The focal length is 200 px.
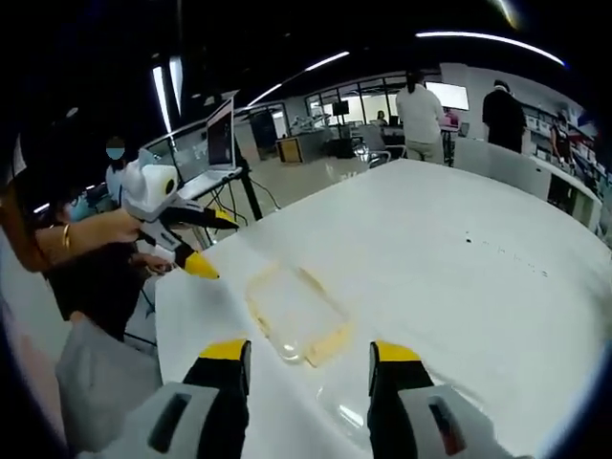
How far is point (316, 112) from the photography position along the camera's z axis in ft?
16.73

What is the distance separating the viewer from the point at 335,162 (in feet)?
13.57

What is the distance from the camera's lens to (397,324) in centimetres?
23.5

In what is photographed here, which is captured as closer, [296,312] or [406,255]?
[296,312]

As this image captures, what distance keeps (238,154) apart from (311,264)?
1.937ft

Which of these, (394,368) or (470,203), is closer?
(394,368)

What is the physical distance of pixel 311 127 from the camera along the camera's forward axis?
4482mm

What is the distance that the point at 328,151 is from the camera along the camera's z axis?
15.138 feet

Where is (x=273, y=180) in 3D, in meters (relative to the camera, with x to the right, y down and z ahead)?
(-0.686, -1.306, 3.835)

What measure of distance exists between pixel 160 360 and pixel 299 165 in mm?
4657

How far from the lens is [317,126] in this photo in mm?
4535

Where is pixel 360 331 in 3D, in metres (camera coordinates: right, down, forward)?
(0.070, 0.112, 0.241)

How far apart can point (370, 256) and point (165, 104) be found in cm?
463.0

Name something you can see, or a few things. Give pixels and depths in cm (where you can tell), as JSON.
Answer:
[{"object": "container", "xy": [292, 311], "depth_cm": 29.3}, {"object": "gold bangle", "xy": [66, 236]}, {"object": "open laptop", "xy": [212, 139], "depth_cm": 64.3}]

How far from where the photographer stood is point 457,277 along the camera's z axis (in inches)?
10.37

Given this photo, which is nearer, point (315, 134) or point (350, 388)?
point (350, 388)

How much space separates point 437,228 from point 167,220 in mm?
536

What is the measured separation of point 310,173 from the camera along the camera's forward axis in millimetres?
3691
